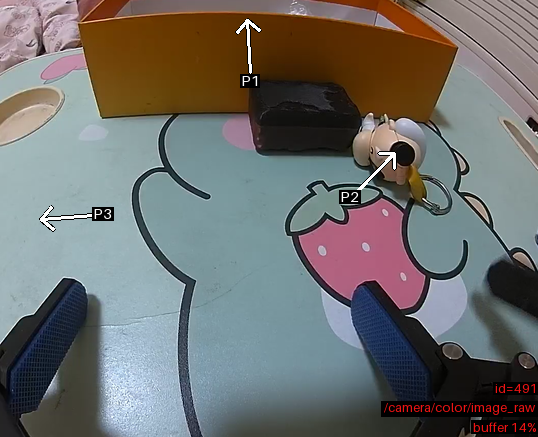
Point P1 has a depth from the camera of 13.7cm.
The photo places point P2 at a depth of 14.1cm.
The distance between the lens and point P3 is 12.2cm.
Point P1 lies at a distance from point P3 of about 14.4cm.
